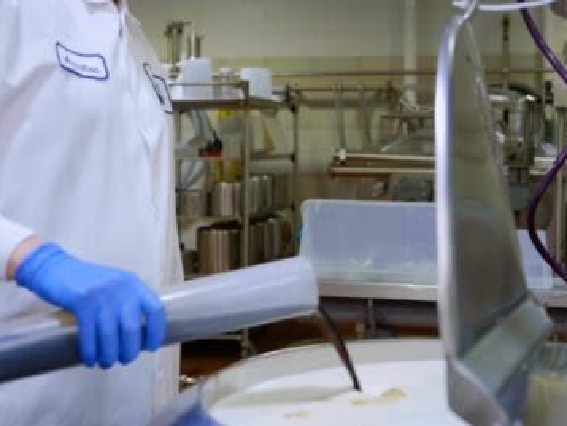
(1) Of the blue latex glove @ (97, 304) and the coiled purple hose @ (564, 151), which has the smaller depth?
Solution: blue latex glove
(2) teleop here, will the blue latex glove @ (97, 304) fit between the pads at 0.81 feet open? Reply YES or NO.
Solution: YES
